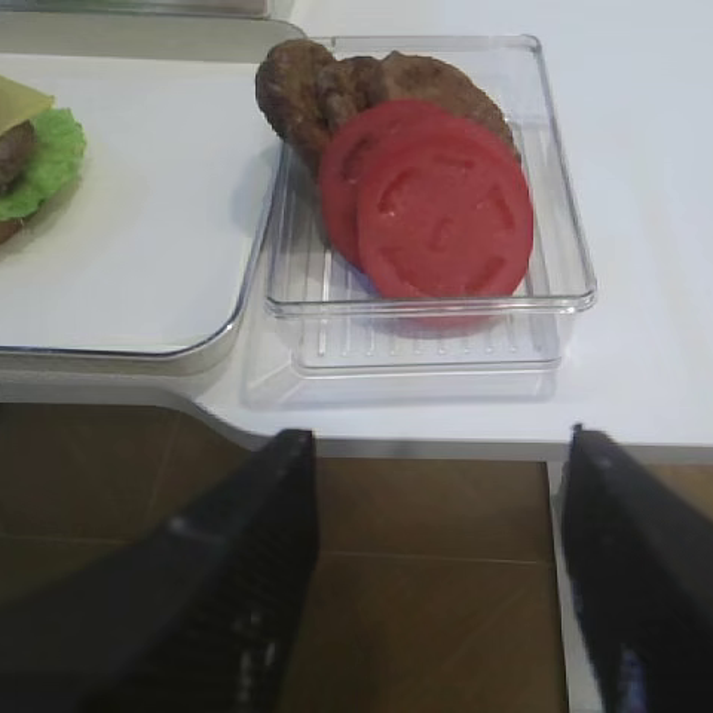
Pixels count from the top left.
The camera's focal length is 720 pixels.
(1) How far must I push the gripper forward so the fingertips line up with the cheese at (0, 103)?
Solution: Approx. 26.4 cm.
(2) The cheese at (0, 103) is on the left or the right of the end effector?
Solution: Left.
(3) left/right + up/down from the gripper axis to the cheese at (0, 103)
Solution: Left by 21.2 cm, then up by 4.2 cm.
